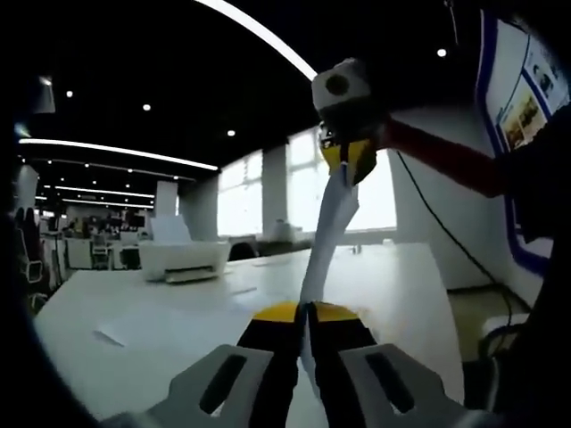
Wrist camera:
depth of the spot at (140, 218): 4.16 m
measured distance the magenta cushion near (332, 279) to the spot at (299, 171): not visible
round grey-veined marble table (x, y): not visible
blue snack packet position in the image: not in frame
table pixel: (178, 312)
